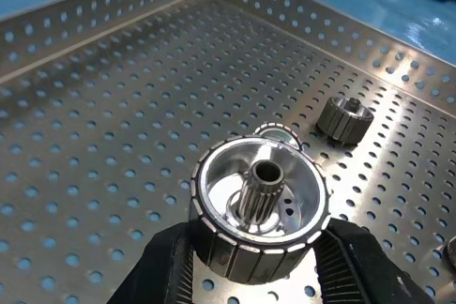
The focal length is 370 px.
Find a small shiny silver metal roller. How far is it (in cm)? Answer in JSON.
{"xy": [260, 208], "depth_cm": 9.2}
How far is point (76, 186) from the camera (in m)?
0.22
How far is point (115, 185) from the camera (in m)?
0.23
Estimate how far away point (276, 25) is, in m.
0.40
